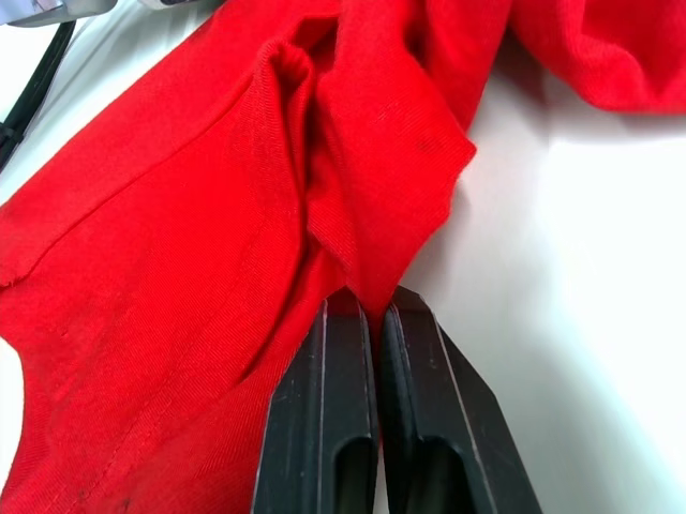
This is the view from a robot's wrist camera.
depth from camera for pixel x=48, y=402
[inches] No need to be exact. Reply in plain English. Pixel x=48, y=402 has a depth from the camera of 5 in.
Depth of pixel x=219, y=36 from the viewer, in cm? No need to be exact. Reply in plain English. The camera is separated from pixel x=219, y=36 by 17 cm.
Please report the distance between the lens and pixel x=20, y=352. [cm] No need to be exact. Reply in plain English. The distance between the lens and pixel x=20, y=352 is 15 cm.
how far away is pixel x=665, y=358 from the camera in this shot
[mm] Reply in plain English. The depth of pixel x=665, y=358 is 81 mm.
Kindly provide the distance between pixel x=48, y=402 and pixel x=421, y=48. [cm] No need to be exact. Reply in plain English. The real-world distance between pixel x=48, y=402 and pixel x=421, y=48 is approximately 15 cm.
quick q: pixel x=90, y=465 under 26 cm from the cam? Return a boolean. true
